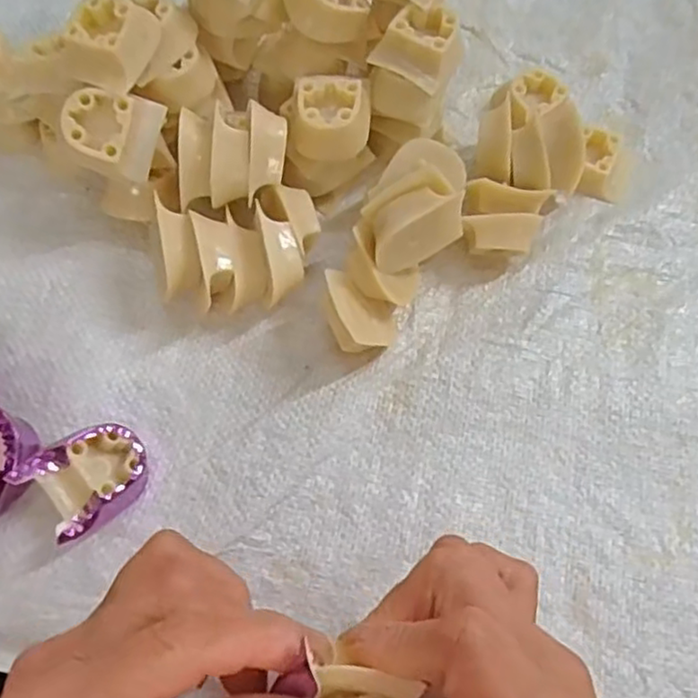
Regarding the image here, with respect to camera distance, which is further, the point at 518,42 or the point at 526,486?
the point at 518,42

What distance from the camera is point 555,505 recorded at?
32.0 cm

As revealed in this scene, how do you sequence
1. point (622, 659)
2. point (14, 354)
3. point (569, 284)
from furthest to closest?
point (569, 284) > point (14, 354) > point (622, 659)

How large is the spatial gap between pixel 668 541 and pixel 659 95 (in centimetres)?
26.4

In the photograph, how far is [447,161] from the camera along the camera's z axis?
34.4 centimetres

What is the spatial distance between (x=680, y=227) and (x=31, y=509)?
359 millimetres

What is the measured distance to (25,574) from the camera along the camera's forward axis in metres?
0.288

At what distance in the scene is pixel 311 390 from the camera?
1.083 ft

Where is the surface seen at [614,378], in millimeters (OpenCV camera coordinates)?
(134, 15, 345)

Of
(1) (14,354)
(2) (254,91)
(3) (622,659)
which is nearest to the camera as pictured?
(3) (622,659)

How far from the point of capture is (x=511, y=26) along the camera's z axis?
43.2cm

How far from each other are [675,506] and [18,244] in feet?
1.155

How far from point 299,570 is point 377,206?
0.168 meters

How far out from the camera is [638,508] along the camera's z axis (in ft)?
1.056

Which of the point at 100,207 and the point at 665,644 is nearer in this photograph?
the point at 665,644

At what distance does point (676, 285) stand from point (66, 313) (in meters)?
0.318

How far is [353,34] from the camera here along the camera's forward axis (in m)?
0.347

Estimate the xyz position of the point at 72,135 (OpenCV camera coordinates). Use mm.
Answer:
(-125, -97, 306)

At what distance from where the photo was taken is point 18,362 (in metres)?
0.324

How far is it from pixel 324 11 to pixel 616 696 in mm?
341

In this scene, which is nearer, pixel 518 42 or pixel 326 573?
pixel 326 573

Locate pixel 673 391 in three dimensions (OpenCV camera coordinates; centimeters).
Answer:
(16.3, 2.1, 34.4)

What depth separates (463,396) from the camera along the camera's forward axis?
13.22 inches
